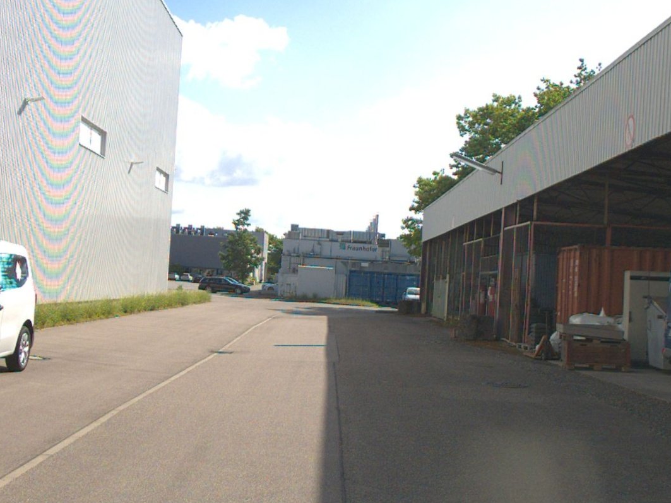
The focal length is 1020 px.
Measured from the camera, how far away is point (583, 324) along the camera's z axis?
21678mm

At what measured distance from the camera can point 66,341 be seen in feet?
68.8

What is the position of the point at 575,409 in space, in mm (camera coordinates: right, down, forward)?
(3101, 1965, 13532)

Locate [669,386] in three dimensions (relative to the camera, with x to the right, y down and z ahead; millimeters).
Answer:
(5549, 2153, 17529)

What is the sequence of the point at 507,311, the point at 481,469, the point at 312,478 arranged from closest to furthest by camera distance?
the point at 312,478
the point at 481,469
the point at 507,311

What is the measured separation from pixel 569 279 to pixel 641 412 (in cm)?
1254

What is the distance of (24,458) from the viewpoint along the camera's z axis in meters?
8.34

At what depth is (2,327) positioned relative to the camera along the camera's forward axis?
1338 centimetres

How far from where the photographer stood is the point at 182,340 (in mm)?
24961

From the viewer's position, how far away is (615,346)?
20.8 metres

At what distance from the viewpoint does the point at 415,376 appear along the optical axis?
17454 mm

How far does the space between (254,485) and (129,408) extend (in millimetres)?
4638

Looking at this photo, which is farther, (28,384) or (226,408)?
(28,384)

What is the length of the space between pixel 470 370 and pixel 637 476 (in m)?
10.5

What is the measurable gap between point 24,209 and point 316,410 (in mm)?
20022

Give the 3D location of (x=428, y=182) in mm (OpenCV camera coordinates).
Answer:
(6049, -4288, 67915)

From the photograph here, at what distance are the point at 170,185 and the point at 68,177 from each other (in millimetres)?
22108

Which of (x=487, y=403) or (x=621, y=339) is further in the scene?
(x=621, y=339)

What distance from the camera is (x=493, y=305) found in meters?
36.7

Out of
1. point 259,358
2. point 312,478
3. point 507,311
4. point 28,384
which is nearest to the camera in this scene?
point 312,478

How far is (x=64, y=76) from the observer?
33.4 metres

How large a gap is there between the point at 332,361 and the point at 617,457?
10605mm

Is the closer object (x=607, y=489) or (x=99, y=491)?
(x=99, y=491)
